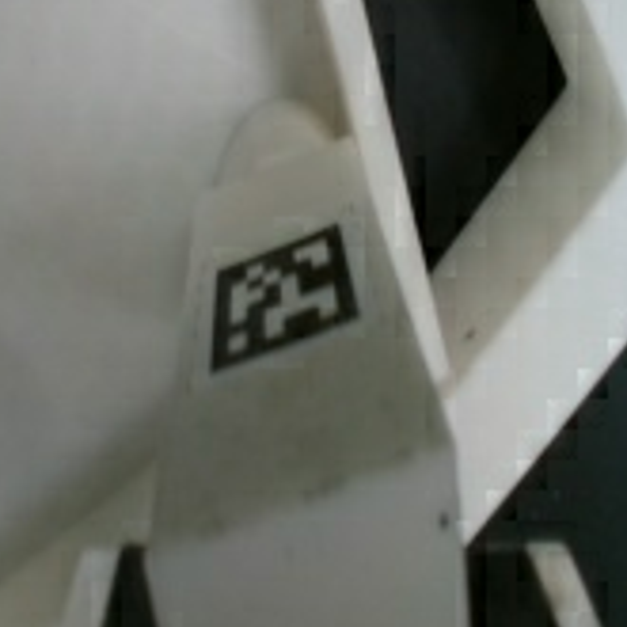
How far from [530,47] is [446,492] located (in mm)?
96

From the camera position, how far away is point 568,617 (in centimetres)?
7.8

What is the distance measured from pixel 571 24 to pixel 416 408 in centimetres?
7.6

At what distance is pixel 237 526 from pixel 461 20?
4.09 inches

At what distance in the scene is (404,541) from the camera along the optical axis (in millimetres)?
70

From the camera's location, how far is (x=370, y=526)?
0.233 feet

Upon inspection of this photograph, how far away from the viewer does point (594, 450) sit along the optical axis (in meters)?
0.176

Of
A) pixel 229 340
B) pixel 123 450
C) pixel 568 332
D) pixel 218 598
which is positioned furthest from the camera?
pixel 123 450

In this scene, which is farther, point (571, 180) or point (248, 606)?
point (571, 180)

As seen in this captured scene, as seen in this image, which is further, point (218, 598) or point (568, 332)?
point (568, 332)

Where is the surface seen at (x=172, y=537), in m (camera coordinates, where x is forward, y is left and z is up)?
(0.063, 0.015, -0.013)

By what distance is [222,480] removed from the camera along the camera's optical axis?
0.238 feet

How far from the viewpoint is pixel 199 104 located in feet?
0.465

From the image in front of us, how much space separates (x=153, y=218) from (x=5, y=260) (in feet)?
0.124

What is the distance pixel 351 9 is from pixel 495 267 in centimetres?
4.7

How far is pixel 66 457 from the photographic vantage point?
6.34 inches

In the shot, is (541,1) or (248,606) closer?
(248,606)

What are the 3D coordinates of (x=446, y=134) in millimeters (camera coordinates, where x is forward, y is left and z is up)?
(149, -33, 25)

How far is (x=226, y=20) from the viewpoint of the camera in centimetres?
13.8

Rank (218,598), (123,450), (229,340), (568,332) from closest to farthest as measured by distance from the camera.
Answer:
(218,598) < (229,340) < (568,332) < (123,450)

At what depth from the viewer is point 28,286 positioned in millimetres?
149

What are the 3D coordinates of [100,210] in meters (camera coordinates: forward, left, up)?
(0.146, 0.053, 0.014)

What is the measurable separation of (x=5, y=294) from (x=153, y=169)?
0.043 metres
